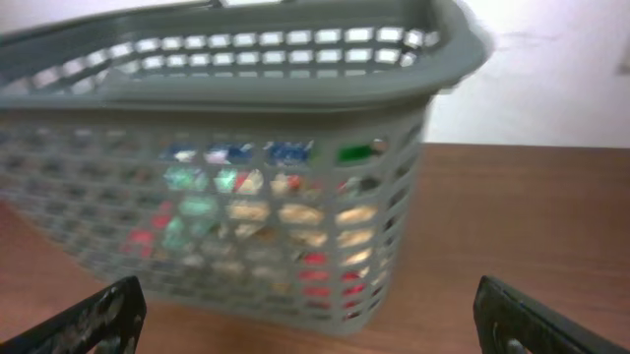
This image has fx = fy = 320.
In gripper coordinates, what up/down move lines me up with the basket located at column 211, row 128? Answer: 2.7 cm up.
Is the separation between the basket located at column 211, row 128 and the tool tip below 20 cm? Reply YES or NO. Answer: YES.
